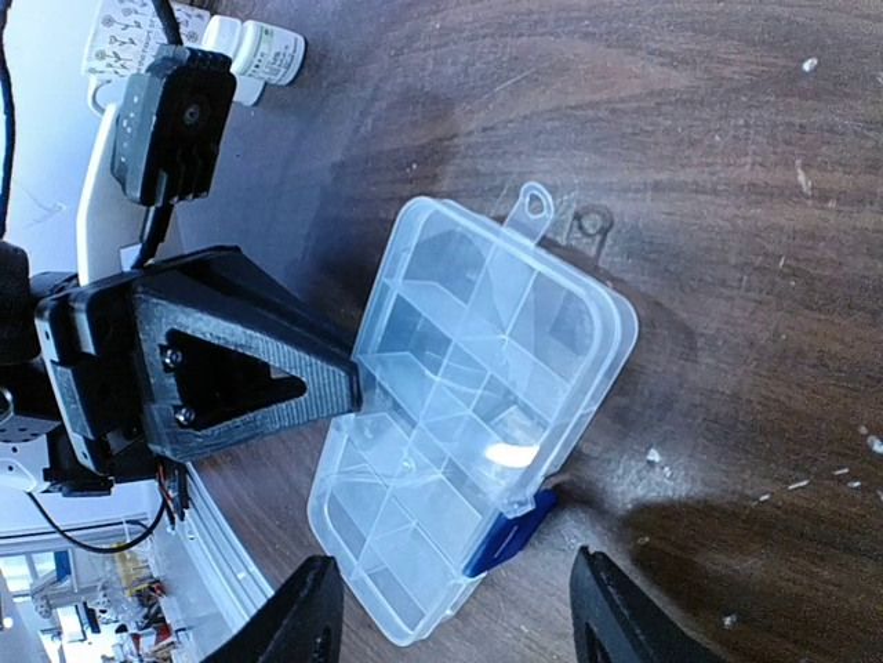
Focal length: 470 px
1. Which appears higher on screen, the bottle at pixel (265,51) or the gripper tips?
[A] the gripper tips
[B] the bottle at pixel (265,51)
[B]
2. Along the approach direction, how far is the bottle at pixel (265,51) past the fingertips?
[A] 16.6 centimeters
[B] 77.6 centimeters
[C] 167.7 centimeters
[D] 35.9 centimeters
[A]
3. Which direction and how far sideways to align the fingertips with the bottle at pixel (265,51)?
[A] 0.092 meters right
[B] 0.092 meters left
[B]
